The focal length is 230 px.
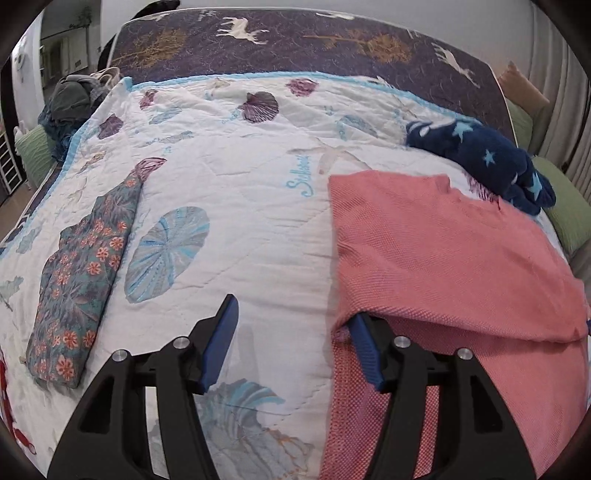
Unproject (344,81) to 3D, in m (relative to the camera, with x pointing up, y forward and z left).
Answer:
(0.493, 0.564, -0.161)

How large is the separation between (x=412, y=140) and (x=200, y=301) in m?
0.52

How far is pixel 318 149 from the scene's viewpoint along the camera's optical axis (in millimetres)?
284

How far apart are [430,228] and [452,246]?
0.03 m

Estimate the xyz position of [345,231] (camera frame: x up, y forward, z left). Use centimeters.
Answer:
(0.6, 16.2, -3.9)

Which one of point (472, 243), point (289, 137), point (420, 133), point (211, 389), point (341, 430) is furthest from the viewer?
point (420, 133)

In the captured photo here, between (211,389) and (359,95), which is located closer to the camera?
(211,389)

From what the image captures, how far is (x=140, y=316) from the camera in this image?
0.14 meters

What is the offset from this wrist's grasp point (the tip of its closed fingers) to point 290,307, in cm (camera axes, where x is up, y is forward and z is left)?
(-0.7, 0.5, 0.1)

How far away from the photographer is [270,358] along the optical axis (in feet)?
0.37

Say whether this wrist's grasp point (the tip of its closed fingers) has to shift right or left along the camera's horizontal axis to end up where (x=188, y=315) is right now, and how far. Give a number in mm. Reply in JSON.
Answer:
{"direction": "left", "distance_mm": 70}

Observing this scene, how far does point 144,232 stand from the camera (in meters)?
0.22

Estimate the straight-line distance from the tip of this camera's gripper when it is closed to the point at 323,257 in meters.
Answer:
0.04

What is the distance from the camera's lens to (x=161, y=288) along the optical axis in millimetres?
157

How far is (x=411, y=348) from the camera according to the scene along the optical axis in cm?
6.9

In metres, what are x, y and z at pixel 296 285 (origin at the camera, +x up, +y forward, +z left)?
(-0.030, 0.147, -0.003)

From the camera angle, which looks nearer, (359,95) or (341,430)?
(341,430)

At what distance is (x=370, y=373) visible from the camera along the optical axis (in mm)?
71

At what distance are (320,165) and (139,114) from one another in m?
0.72

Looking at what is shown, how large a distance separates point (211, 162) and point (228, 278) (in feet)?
0.65

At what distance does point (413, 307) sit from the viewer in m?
0.10

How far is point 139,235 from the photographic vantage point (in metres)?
0.23

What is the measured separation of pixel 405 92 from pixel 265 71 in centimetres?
48.4

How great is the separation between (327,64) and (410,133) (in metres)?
0.44

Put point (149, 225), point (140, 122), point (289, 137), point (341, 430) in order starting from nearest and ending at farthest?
point (341, 430)
point (149, 225)
point (289, 137)
point (140, 122)

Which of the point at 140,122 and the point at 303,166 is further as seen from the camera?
the point at 140,122

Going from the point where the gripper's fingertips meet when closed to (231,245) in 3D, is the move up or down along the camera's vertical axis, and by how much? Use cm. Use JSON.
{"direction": "up", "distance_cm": 3.1}
